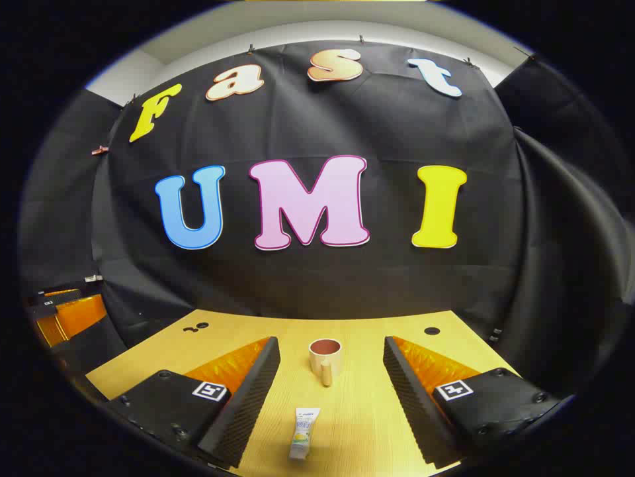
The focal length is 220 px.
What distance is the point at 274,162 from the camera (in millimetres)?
605

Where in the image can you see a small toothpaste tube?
[304, 432]

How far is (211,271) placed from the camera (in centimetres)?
72.6

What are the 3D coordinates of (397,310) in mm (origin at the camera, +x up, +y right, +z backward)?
(-300, 291, -701)

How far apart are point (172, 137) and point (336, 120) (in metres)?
0.625

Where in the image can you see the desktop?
[362,424]

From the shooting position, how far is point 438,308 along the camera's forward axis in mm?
679

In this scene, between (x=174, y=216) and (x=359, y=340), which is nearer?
(x=359, y=340)

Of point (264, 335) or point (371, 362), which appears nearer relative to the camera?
point (371, 362)

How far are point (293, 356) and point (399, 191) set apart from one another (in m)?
0.642

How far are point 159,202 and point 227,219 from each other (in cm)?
33.0

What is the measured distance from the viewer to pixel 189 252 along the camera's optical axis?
703 millimetres

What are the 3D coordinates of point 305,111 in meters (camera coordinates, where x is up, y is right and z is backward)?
(0.461, -0.044, -0.570)

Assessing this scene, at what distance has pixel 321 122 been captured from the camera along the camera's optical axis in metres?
0.575

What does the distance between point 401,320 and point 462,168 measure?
64.8cm

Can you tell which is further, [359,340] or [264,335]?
[264,335]

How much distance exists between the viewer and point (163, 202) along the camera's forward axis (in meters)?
0.624

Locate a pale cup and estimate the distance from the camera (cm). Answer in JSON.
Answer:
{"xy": [325, 358], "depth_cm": 40.1}

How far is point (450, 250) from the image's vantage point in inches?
24.50

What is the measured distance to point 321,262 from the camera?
26.45 inches
